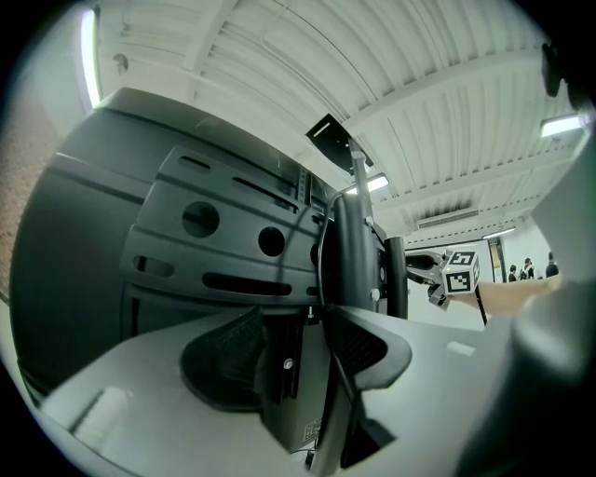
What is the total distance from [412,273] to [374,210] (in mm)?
2568

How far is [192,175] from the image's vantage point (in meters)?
0.098

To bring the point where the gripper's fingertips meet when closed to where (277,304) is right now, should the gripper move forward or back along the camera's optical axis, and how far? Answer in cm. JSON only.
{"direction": "forward", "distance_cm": 2.2}

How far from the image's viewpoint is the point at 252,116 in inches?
45.86

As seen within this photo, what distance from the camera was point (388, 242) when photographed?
0.309m

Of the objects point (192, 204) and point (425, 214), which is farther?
point (425, 214)

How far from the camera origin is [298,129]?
4.192 ft

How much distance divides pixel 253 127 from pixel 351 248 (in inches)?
69.80

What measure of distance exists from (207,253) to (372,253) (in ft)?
0.555

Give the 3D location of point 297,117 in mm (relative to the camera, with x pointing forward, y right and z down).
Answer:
(1178, 8, -1244)

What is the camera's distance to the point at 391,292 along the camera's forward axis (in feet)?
0.900

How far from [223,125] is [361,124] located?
133.4cm

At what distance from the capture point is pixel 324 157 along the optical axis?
148.4cm

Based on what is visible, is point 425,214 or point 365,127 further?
point 425,214

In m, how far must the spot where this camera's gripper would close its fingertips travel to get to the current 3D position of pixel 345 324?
0.036

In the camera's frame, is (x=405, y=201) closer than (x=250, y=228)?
No

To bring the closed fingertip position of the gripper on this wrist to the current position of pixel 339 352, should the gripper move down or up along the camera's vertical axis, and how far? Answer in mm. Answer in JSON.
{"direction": "down", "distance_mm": 34}

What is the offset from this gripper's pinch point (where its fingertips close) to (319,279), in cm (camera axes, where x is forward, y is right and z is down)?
(4.5, 1.8, -0.7)

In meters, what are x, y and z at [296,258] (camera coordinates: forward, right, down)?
(0.147, 0.000, 0.020)

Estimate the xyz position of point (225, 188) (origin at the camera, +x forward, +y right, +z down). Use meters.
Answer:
(0.116, -0.064, -0.046)

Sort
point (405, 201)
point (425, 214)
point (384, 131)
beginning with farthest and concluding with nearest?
point (425, 214) > point (405, 201) > point (384, 131)

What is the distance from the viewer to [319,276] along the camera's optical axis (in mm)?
156

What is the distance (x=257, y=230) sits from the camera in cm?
12.6

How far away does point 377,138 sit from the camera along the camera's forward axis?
1251 mm

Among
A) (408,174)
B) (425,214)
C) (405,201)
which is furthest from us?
(425,214)

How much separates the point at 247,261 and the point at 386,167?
220.9 cm

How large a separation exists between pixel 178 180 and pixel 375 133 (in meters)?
1.833
